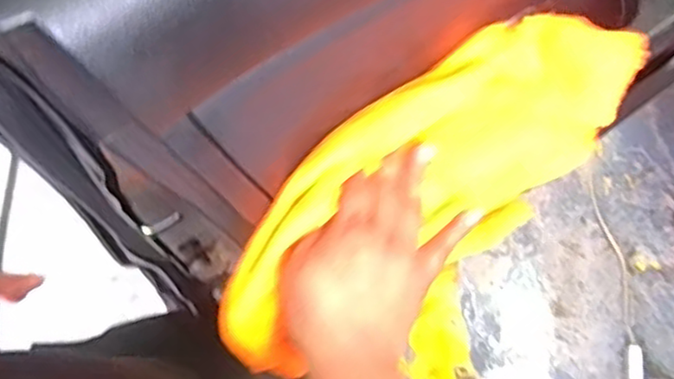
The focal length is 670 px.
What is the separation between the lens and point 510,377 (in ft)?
4.448

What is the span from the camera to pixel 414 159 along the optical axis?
1.647 feet

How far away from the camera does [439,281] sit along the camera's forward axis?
4.574 ft

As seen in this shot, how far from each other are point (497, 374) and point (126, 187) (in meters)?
1.126

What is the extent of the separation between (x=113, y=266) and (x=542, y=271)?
0.929 m

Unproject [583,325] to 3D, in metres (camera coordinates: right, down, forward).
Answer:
(0.514, 0.285, 1.365)

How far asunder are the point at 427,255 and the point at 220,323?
0.531 ft

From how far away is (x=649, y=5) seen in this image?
1.861 ft

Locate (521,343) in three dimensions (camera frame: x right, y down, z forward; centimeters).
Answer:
(38.4, 32.2, 137.2)

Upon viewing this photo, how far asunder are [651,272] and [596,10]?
96.3cm

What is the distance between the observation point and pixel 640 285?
1.383m

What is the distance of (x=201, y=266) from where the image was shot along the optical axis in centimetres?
56.1

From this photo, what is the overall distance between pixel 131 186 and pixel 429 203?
229 mm

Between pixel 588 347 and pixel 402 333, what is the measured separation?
1026mm

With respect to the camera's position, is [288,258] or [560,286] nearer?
[288,258]

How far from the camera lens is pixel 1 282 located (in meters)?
0.566

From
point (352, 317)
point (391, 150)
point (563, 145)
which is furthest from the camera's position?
point (563, 145)

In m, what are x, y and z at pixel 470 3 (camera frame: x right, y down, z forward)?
(0.094, -0.131, 0.470)

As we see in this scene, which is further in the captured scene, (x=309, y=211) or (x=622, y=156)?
(x=622, y=156)

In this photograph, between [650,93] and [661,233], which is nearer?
[650,93]

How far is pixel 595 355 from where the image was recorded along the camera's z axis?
134.4cm

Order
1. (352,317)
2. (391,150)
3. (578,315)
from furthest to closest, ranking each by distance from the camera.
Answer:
1. (578,315)
2. (391,150)
3. (352,317)

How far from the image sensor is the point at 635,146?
147.1 centimetres
